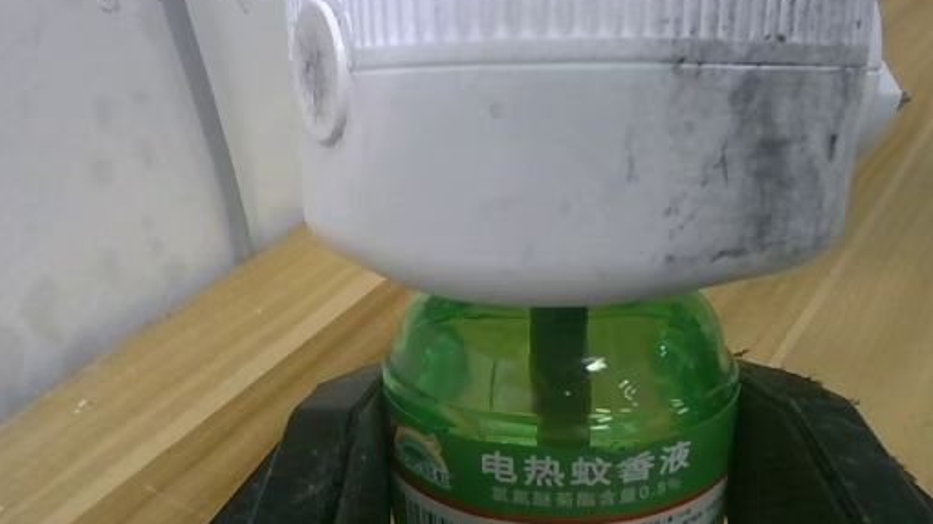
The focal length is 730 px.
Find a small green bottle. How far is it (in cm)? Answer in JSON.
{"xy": [563, 435], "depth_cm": 7.1}
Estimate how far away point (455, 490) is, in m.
0.08
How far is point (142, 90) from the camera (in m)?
0.27
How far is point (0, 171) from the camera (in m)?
0.24
